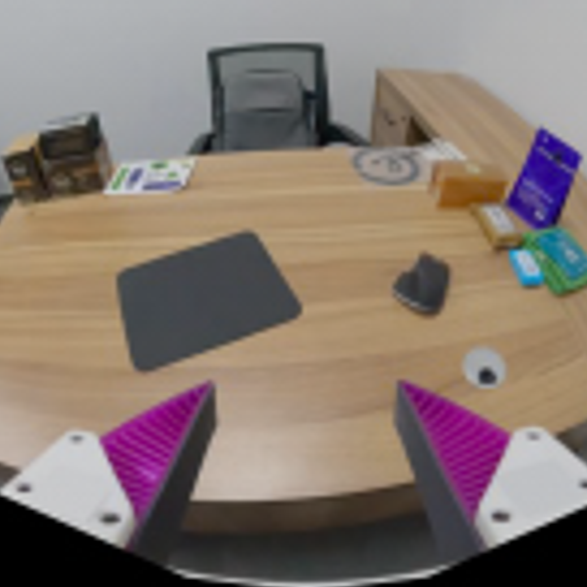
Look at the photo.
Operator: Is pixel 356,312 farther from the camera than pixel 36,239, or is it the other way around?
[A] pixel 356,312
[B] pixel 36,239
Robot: B
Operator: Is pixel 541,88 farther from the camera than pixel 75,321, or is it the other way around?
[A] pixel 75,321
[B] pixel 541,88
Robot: B
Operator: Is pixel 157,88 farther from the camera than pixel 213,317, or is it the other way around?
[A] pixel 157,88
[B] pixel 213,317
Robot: A
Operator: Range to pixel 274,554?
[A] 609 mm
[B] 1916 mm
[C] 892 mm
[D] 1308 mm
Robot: C
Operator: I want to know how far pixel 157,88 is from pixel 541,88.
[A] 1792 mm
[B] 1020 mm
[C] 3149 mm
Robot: A
